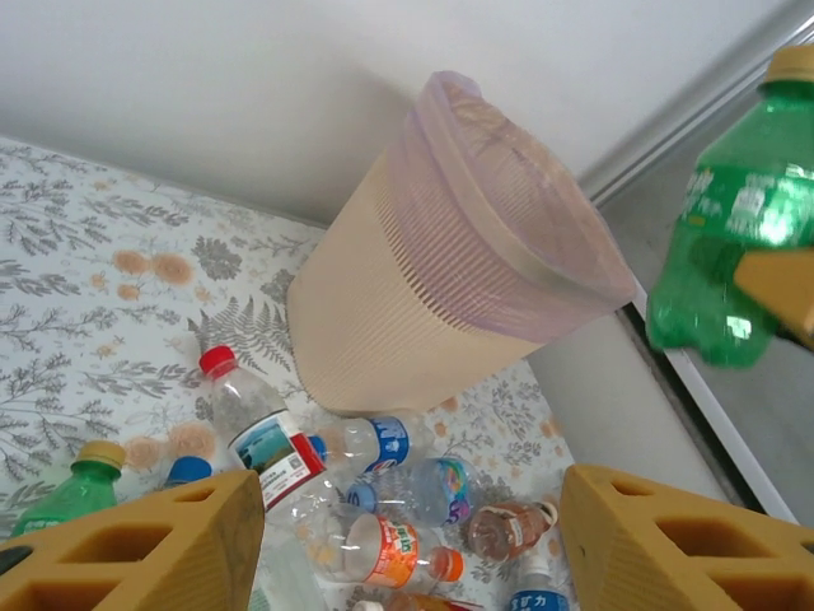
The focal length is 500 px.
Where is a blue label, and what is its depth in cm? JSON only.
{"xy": [394, 439], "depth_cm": 51.7}
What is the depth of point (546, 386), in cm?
102.4
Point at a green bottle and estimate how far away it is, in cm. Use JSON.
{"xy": [85, 493], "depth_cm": 32.6}
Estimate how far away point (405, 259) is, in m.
0.43
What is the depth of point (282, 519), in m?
0.40
